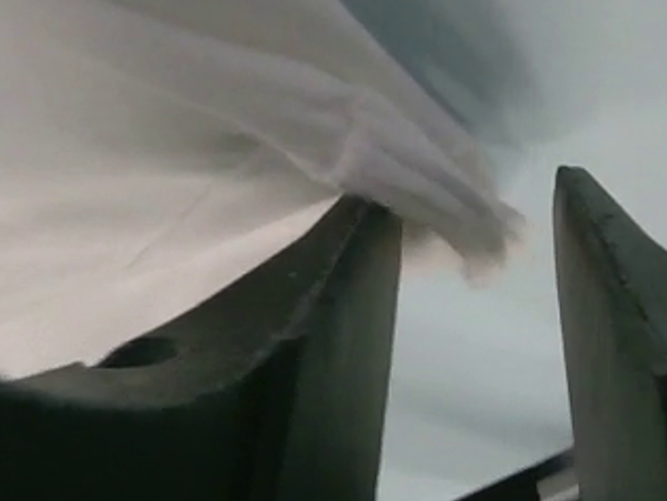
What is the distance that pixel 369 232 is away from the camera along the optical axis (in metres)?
0.125

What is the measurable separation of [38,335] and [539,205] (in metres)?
0.117

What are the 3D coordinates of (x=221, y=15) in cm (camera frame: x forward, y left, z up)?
(12.3, 1.6, 3.4)

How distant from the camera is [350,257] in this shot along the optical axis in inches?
4.33

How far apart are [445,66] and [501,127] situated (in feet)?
0.058

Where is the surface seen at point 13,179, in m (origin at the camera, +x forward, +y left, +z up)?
(0.149, 0.053, 0.012)

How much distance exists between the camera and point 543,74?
131 mm

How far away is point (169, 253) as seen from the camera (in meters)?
0.174

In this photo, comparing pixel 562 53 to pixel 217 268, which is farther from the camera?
pixel 217 268

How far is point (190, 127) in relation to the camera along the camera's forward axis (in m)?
0.143

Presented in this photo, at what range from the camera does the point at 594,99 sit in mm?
135

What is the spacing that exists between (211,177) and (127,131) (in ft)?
0.062

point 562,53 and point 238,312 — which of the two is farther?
point 562,53

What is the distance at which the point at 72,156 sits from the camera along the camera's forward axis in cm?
14.7

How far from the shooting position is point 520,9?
0.397 ft

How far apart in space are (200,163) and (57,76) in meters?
0.029

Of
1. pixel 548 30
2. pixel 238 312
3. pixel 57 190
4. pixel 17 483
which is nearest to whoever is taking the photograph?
pixel 17 483

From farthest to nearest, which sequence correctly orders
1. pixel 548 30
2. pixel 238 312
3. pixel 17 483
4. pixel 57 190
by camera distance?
1. pixel 57 190
2. pixel 548 30
3. pixel 238 312
4. pixel 17 483

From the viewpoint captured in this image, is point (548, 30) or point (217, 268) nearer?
point (548, 30)

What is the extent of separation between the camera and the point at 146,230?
6.59 inches

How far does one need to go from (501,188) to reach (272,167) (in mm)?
43

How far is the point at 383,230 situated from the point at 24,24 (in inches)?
2.39

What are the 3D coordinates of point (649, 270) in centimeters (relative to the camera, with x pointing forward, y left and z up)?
(9.1, -3.6, -0.2)
